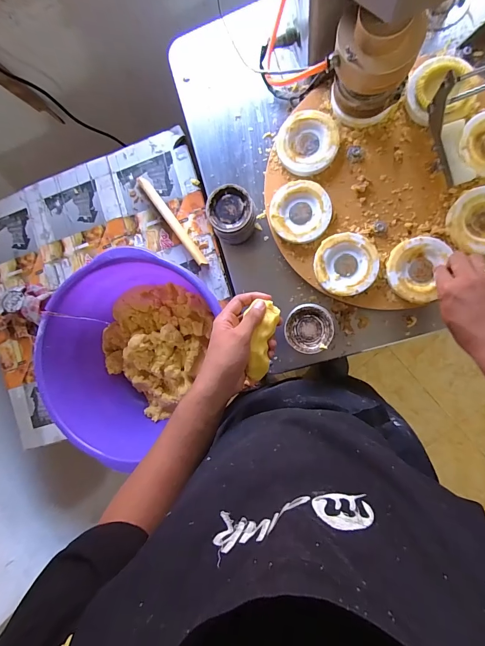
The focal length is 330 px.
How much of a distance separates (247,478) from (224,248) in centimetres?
43.4

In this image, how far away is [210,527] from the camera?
0.798 ft

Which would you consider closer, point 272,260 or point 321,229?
point 321,229

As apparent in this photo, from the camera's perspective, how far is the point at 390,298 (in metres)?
0.535

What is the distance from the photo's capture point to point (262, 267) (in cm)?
61.9

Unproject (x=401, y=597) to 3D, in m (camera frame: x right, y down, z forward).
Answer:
(0.078, 0.135, 0.163)

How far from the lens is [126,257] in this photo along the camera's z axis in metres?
0.559

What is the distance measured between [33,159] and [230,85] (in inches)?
37.54

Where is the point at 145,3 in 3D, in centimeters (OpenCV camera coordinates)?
(-22.0, -72.5, 75.2)

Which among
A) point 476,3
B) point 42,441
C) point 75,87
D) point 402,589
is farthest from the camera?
point 75,87

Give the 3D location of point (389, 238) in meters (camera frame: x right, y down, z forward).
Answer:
(0.238, -0.137, 0.536)

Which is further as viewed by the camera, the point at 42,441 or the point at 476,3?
the point at 42,441

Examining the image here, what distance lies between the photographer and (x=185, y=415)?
410mm

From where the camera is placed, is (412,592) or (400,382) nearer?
(412,592)

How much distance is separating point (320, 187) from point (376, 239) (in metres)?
0.125

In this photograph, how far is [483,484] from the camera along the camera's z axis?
1244 millimetres

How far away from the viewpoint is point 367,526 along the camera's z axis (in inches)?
8.53

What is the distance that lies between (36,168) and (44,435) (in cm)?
100.7

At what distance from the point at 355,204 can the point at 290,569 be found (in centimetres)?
52.4

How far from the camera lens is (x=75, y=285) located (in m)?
0.590

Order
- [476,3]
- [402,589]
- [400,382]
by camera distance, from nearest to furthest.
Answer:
[402,589]
[476,3]
[400,382]

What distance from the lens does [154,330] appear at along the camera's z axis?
0.653 meters

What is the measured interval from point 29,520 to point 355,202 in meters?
1.037
